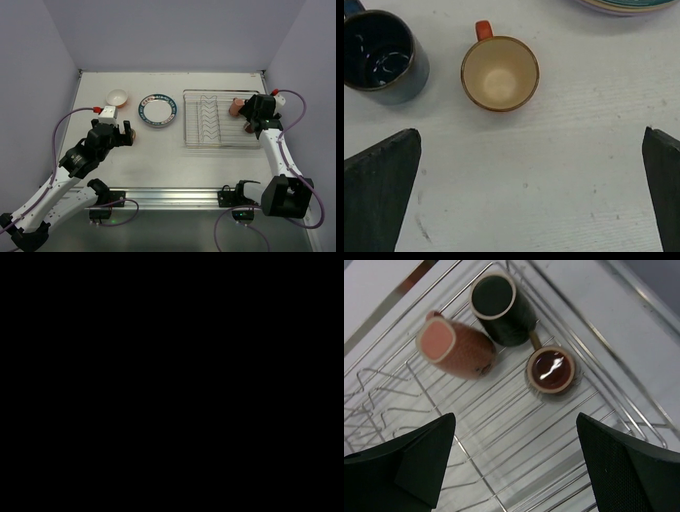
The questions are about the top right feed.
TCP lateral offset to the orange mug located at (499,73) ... Left by 0.037 metres
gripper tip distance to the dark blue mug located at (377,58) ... 0.251 metres
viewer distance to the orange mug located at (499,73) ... 0.356 metres
